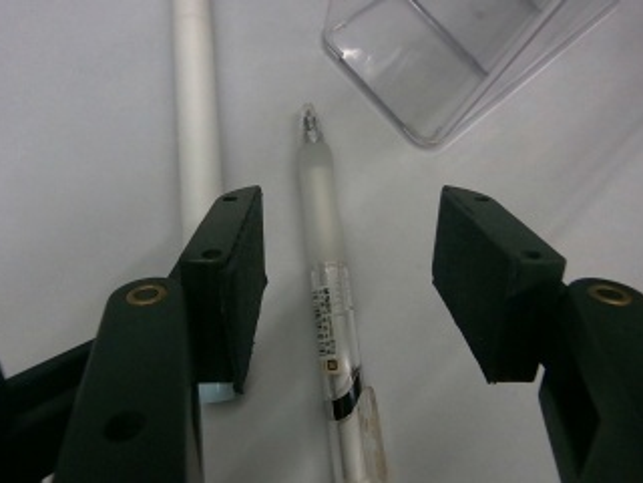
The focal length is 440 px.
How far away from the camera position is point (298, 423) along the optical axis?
0.409ft

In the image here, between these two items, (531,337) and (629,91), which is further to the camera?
(629,91)

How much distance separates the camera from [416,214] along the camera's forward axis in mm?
147

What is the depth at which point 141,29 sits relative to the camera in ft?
0.496

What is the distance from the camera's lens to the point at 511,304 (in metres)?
0.076

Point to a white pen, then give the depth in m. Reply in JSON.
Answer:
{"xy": [195, 111], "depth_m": 0.134}

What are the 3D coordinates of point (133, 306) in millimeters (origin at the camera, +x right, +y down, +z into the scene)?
(-31, 11, 71)

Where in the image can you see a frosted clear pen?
(326, 292)

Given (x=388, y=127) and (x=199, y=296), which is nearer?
(x=199, y=296)

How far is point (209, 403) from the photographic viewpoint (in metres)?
0.123

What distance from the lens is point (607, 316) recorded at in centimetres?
6.6

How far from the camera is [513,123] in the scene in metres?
0.162

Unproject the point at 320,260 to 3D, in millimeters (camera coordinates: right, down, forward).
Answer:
(0, 6, 130)

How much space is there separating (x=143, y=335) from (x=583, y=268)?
0.145 metres

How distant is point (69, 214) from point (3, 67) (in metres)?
0.057

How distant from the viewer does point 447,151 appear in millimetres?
155

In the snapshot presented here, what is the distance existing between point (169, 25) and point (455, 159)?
11.1 cm

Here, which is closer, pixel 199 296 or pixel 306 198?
pixel 199 296

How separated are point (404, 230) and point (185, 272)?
8.6 cm
